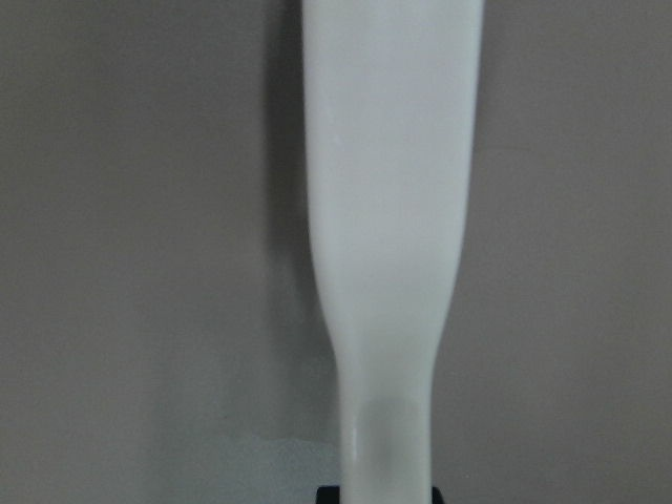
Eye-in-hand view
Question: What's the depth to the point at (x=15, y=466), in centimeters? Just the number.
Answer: 25.5

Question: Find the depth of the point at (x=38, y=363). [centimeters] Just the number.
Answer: 23.5

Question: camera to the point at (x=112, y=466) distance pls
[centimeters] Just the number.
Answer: 25.9

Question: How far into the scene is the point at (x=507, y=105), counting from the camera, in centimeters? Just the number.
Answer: 20.7

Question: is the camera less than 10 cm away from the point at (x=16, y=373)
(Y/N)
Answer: N

